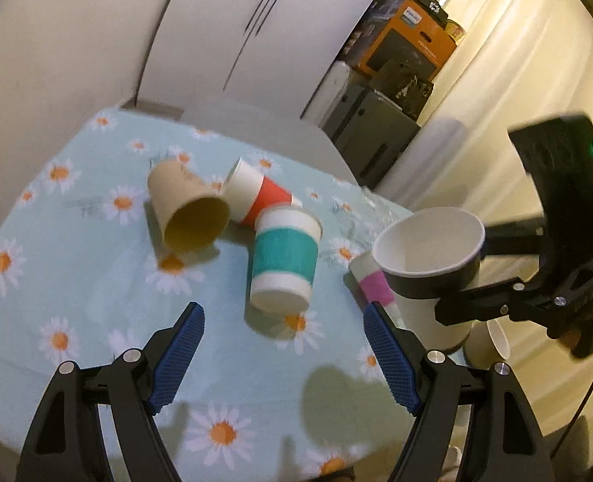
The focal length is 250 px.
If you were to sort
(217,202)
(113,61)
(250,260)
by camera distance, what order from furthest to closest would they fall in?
(113,61) > (250,260) > (217,202)

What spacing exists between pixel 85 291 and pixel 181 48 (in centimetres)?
141.9

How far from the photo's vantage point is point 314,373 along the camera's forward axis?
0.702ft

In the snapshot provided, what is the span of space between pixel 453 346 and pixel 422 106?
1297 millimetres

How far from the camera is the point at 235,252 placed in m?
0.266

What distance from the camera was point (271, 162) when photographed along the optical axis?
0.443m

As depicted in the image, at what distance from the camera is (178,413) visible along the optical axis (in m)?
0.134

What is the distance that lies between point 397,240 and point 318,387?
0.148 m

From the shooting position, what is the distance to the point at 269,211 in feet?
0.823

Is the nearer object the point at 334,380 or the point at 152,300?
the point at 152,300

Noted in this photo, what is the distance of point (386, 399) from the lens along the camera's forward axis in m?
0.226

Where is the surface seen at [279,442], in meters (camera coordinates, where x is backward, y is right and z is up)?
(-0.152, -0.011, -0.159)

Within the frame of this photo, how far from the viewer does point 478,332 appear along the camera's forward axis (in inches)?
13.26

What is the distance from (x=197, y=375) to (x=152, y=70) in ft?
5.017

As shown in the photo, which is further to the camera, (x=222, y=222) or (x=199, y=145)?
(x=199, y=145)

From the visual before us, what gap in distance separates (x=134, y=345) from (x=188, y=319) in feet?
0.343

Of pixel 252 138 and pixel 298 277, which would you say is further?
pixel 252 138

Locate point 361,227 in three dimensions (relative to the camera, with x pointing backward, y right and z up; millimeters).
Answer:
(-445, 117, 25)

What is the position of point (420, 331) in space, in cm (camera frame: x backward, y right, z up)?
(-14.2, 8.1, -5.8)

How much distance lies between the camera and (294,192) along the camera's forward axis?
41.2cm

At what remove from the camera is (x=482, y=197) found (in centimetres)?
83.8

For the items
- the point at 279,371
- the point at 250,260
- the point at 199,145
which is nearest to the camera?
the point at 279,371

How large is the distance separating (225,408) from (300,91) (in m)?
1.538
